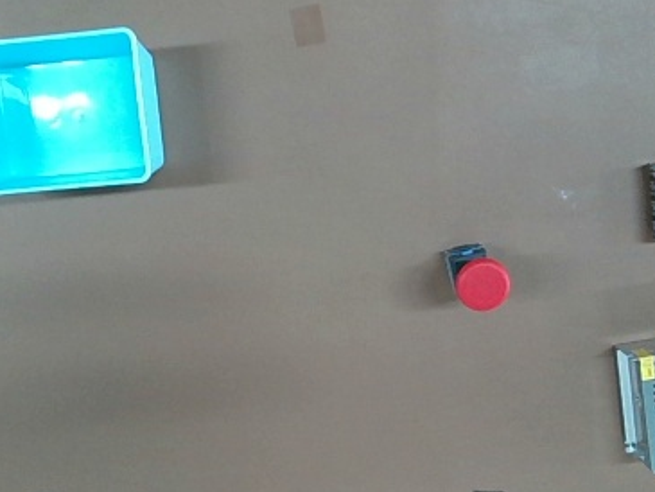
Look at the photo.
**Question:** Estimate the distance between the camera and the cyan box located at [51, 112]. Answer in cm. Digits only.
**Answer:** 55.5

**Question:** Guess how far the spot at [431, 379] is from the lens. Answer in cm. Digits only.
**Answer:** 58.7

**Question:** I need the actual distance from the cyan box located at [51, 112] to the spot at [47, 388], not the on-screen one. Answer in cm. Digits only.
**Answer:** 23.4

